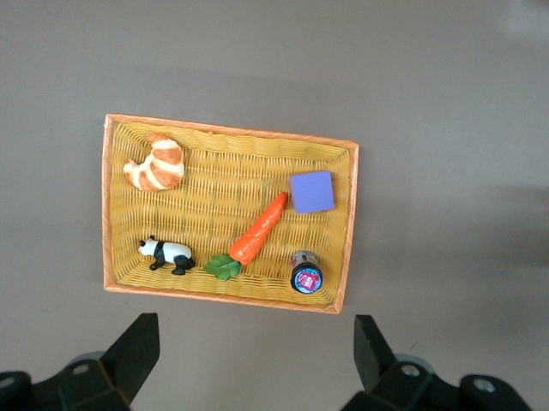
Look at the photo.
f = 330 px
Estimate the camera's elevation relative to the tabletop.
58.4cm
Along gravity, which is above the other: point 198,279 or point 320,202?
point 320,202
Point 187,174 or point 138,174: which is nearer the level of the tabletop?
point 187,174
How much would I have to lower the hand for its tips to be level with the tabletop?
42.9cm
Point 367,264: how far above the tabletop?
0.0cm
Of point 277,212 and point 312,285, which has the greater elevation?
point 312,285
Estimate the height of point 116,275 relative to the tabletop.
4.8cm
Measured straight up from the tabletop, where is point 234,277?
1.7cm
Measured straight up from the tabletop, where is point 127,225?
2.3cm
